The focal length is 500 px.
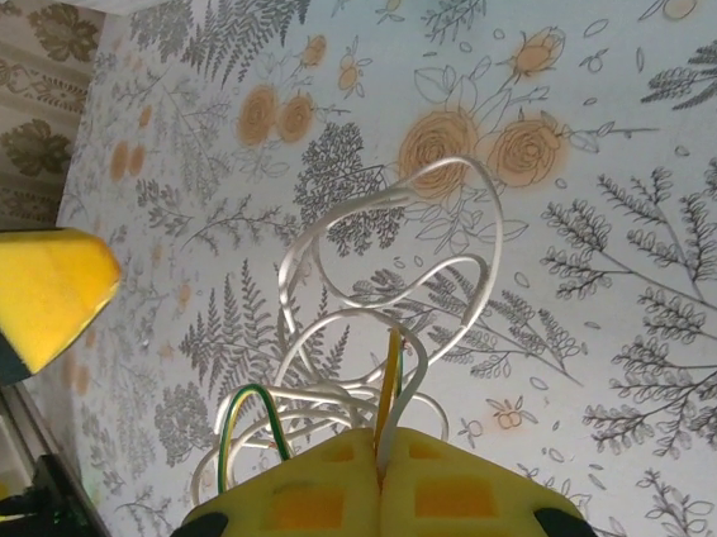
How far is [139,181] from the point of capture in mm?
423

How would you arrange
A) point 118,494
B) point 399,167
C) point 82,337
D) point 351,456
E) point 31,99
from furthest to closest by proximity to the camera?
1. point 31,99
2. point 82,337
3. point 118,494
4. point 399,167
5. point 351,456

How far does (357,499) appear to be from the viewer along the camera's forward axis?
0.067m

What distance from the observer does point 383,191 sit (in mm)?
224

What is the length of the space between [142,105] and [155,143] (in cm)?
5.6

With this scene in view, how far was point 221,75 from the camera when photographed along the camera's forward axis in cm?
35.1

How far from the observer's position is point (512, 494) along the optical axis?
0.066m

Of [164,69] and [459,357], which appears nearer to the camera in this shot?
[459,357]

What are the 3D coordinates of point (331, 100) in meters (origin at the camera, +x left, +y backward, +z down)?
(0.014, -0.265, -0.090)

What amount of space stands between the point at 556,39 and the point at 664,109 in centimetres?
5.0

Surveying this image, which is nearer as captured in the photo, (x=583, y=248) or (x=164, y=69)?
(x=583, y=248)

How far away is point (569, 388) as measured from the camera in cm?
16.1

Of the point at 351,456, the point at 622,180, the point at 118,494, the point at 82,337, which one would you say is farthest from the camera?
the point at 82,337

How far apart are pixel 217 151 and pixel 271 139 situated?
6.2 centimetres

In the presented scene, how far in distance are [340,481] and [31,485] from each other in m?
0.566

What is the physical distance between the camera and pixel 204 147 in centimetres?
35.3

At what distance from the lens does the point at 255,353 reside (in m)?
0.281

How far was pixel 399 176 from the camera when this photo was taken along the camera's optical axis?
0.738ft

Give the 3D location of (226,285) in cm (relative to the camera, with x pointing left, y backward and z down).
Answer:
(8.2, -30.9, 1.1)

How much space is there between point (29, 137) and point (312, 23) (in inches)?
18.71

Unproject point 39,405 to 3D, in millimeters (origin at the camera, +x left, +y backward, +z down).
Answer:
(330, -518, 143)

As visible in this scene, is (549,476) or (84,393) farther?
(84,393)

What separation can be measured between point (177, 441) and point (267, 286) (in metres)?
0.130
